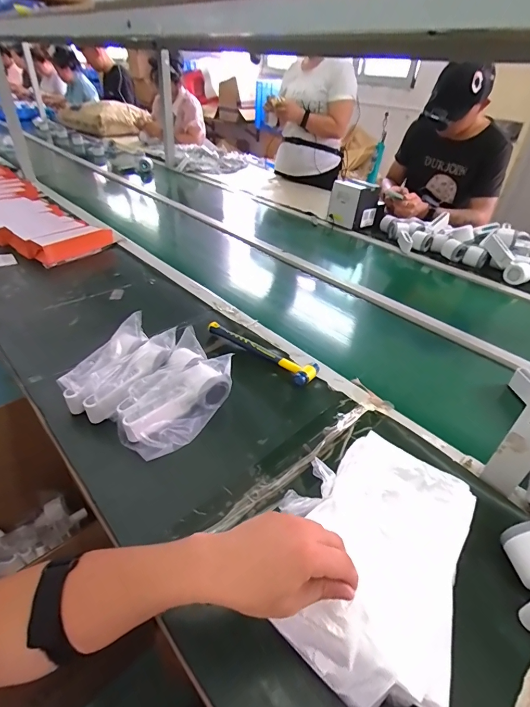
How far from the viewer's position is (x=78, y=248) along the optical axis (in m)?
1.016

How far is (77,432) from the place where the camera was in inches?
21.97

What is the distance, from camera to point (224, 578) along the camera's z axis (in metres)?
0.287

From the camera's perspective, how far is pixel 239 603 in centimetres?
28.5

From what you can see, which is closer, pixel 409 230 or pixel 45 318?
pixel 45 318

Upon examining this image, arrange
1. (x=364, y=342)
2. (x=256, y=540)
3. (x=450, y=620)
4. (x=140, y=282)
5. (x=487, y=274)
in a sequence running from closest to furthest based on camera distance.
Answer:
1. (x=256, y=540)
2. (x=450, y=620)
3. (x=140, y=282)
4. (x=487, y=274)
5. (x=364, y=342)

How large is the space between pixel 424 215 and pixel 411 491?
124.3 centimetres

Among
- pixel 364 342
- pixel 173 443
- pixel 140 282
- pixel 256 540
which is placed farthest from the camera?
pixel 364 342

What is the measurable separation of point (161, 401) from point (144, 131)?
2.376 metres

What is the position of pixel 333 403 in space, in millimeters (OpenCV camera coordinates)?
(116, 85, 628)

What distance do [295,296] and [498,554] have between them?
205.0 cm

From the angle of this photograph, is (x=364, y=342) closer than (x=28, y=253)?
No

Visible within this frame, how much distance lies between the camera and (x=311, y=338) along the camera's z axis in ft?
8.215

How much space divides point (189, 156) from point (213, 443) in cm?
187.1

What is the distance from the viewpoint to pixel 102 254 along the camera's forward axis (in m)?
1.057

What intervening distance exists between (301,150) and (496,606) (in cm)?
186.9

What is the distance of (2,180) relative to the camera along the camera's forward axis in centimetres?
145.4

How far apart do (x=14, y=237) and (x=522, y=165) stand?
2.598 metres

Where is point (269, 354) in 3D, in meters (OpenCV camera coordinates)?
(0.009, 0.002, 0.699)

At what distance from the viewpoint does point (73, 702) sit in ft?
2.626

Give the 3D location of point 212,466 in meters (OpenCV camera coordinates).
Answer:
(-0.074, 0.159, 0.521)

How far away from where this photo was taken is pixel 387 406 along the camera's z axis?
0.624 m

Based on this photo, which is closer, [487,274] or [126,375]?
[126,375]
